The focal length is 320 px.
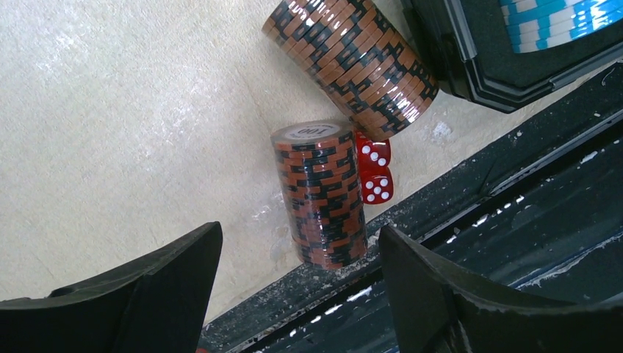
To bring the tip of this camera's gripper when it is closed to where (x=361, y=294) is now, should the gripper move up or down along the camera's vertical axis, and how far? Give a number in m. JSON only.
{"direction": "down", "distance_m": 0.054}

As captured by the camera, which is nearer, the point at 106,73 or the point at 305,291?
the point at 106,73

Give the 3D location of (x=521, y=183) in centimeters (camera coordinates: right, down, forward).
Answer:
(12.8, 0.3, 19.5)

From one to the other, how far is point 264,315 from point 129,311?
177 mm

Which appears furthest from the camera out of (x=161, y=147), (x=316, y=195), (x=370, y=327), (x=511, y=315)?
(x=370, y=327)

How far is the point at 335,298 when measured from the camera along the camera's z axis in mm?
223

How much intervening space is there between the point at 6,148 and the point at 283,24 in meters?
0.16

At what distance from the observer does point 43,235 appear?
0.19 meters

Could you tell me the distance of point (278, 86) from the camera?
0.524 ft

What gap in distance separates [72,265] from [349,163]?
0.18m

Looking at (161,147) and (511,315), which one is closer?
(511,315)

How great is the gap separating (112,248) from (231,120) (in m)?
0.11

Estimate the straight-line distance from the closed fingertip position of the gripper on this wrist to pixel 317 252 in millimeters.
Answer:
16

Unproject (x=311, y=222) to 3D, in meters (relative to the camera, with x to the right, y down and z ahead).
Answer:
(-0.002, 0.021, 0.148)

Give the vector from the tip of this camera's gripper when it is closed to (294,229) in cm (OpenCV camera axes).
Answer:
(-0.3, 0.1, 1.0)

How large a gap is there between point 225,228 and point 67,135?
95 mm

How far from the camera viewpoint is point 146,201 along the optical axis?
181mm

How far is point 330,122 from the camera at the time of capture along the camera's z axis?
0.525ft

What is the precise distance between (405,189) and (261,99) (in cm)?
9.6

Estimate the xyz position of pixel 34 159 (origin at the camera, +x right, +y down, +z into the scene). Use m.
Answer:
(-0.150, -0.010, 0.167)

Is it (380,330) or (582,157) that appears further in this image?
(380,330)

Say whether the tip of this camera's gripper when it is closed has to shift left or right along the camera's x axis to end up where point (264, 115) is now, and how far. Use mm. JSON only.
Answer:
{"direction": "left", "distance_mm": 19}

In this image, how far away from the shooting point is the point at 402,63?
0.406 feet

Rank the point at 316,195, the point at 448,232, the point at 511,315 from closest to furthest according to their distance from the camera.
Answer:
the point at 511,315
the point at 316,195
the point at 448,232

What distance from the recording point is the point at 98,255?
0.19 meters

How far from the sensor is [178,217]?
0.19m

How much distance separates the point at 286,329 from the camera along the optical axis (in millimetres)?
230
